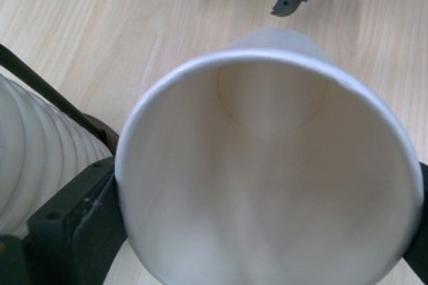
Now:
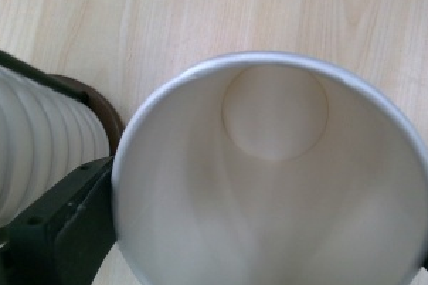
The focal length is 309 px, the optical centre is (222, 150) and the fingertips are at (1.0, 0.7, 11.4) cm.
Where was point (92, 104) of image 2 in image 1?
[109, 142]
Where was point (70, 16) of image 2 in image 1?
[98, 64]
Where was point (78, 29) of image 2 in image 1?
[104, 75]
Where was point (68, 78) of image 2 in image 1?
[89, 116]
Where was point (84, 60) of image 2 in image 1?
[105, 102]
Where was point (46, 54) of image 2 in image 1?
[70, 94]
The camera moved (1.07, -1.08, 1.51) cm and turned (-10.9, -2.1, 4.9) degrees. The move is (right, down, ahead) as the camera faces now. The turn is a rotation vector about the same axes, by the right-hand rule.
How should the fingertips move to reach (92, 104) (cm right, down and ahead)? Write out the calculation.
In image 1: (109, 142)
Lens distortion: small
With the camera's turn undone = (109, 142) rotated by (10.9, 2.1, -4.9) degrees = (117, 92)
Shift in x = 117 - 92 = 25 px
Pixels from centre = 117 - 222 = -105 px
Depth = (focal length * move right - pixels from centre * move ahead) / shift = (309 * 1.07 - (-105) * 1.51) / 25 = (330.63 - (-158.55)) / 25 = 489.18 / 25 = 19.6 cm
Right of the camera = (x - centre x) * depth / focal length = (92 - 222) * 19.6 / 309 = -8.2 cm
Down from the camera = (y - centre y) * depth / focal length = (104 - 150) * 19.6 / 309 = -2.9 cm
From the fingertips = (right, down, depth) - fingertips = (-8.2, -2.9, 19.6) - (1.0, 0.7, 11.4) = (-9.2, -3.6, 8.2) cm
Between the fingers? no
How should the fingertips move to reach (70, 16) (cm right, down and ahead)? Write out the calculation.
In image 1: (98, 64)
Lens distortion: small
With the camera's turn undone = (98, 64) rotated by (10.9, 2.1, -4.9) degrees = (93, 10)
Shift in x = 93 - 70 = 23 px
Pixels from centre = 93 - 222 = -129 px
Depth = (focal length * move right - pixels from centre * move ahead) / shift = (309 * 1.07 - (-129) * 1.51) / 23 = (330.63 - (-194.79)) / 23 = 525.42 / 23 = 22.8 cm
Right of the camera ~ -11.4 cm
Down from the camera ~ -10.1 cm
From the fingertips = (right, down, depth) - fingertips = (-11.4, -10.1, 22.8) - (1.0, 0.7, 11.4) = (-12.4, -10.8, 11.4) cm
Between the fingers? no
